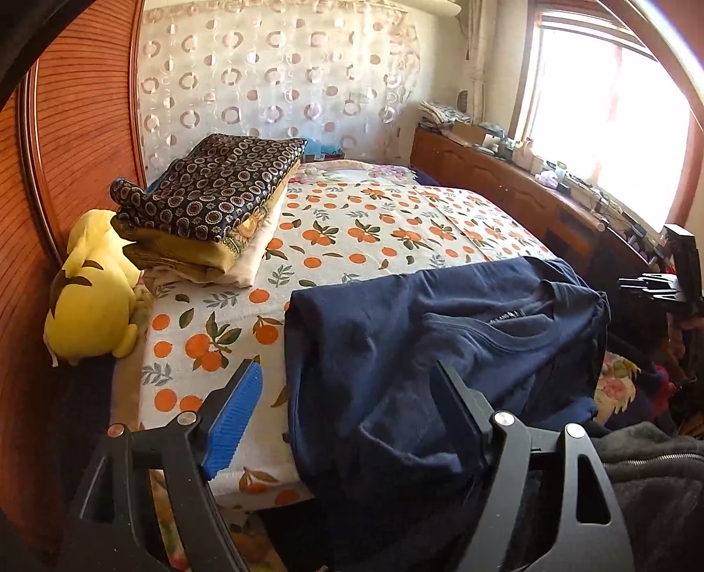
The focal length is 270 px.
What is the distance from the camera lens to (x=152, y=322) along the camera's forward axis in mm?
220

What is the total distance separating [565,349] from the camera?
8.94 inches

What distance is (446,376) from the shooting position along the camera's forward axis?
9.6 centimetres

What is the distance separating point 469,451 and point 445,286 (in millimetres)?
242

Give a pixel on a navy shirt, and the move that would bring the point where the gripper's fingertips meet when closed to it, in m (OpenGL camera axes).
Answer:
(396,352), offset (0.042, -0.012, -0.087)

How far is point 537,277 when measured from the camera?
335 mm

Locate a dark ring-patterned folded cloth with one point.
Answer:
[211, 184]

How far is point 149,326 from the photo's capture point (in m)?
0.22

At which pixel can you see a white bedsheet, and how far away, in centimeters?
[352, 219], 40.4 centimeters

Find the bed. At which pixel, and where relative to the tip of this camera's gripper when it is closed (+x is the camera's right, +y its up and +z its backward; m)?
[396,219], offset (0.083, 0.159, -0.294)

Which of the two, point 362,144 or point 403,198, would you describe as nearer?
point 403,198

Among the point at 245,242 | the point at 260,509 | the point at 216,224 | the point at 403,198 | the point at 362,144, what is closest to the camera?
the point at 260,509

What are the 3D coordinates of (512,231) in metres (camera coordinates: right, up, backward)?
(0.352, 0.137, -0.485)

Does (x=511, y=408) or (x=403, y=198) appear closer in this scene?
(x=511, y=408)

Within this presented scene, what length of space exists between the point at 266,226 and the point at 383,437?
283 mm

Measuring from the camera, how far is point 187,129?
149.8 cm

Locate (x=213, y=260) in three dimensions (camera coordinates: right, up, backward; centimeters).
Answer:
(-12.6, 3.4, -23.7)

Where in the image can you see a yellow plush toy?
(93, 285)

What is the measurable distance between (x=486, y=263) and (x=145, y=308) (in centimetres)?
67.1

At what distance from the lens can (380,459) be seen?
0.427 ft

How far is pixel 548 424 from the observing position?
0.17 m

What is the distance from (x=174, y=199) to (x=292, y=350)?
18.3 centimetres
